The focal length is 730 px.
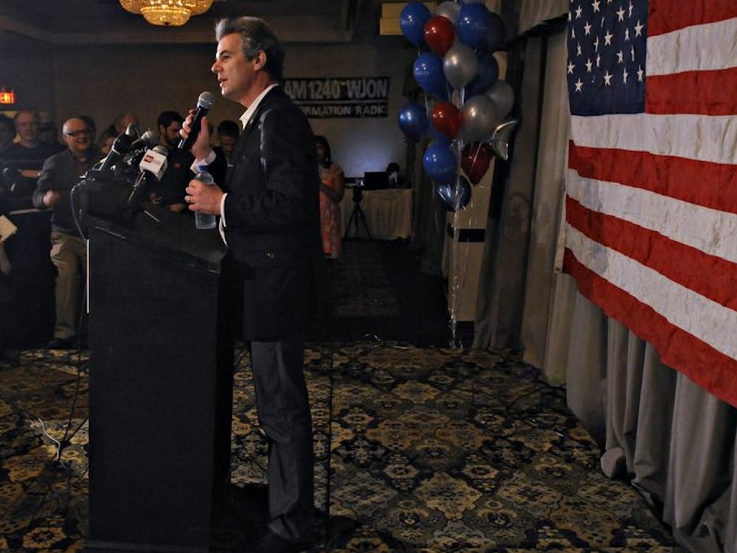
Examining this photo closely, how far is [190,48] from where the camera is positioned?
468 inches

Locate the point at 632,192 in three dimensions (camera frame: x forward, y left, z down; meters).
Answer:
(2.89, -1.02, -0.32)

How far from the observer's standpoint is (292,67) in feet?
38.2

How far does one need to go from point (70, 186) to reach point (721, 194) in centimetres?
395

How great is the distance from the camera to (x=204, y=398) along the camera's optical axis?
2.11 meters

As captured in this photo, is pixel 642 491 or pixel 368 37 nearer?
pixel 642 491

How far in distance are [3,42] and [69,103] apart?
1375mm

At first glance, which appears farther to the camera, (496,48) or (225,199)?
(496,48)

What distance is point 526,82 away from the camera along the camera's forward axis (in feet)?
14.6

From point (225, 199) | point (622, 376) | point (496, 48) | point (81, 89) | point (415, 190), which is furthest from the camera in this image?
point (81, 89)

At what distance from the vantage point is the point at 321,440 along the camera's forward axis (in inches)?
131

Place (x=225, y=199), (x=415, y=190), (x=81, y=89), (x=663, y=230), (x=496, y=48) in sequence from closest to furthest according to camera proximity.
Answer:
(x=225, y=199) < (x=663, y=230) < (x=496, y=48) < (x=415, y=190) < (x=81, y=89)

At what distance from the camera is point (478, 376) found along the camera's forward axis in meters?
4.29

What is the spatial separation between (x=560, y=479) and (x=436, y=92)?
247cm

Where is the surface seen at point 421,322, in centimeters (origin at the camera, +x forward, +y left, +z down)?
(573, -41, 36)

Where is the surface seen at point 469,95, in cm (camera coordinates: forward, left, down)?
(431, -59, -106)

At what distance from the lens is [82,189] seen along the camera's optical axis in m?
2.02

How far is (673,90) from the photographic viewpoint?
2.54 metres

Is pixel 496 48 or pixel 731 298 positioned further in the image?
pixel 496 48

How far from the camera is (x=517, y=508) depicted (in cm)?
275

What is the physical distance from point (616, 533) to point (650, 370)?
62 cm

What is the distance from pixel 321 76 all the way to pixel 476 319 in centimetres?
777

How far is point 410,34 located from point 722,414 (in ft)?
10.3
